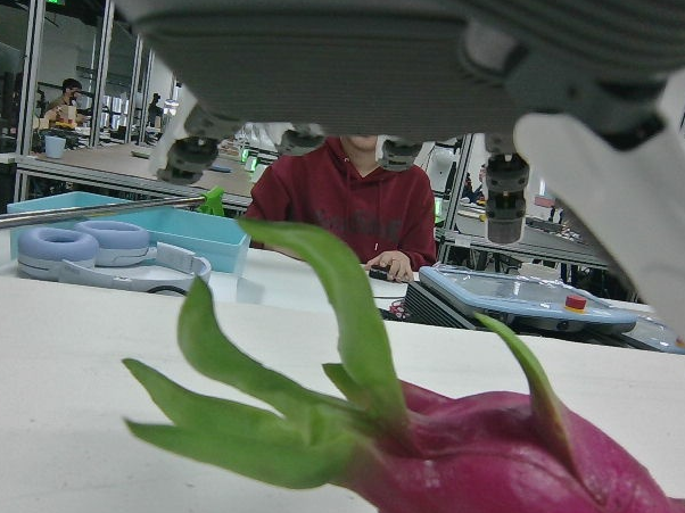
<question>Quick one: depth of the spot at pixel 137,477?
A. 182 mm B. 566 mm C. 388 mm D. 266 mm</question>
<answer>D.</answer>
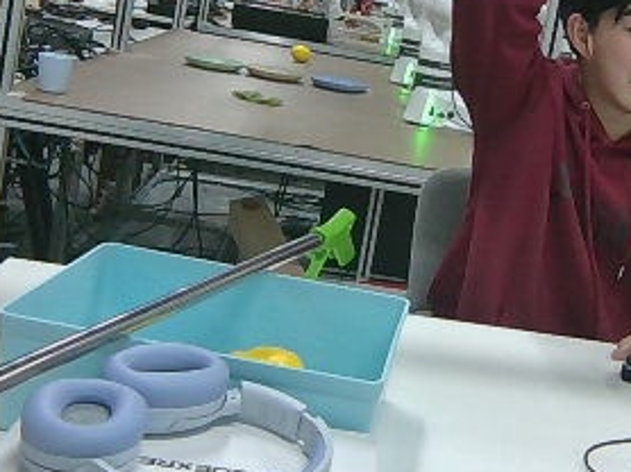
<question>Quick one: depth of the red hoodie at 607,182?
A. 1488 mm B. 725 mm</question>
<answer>A.</answer>
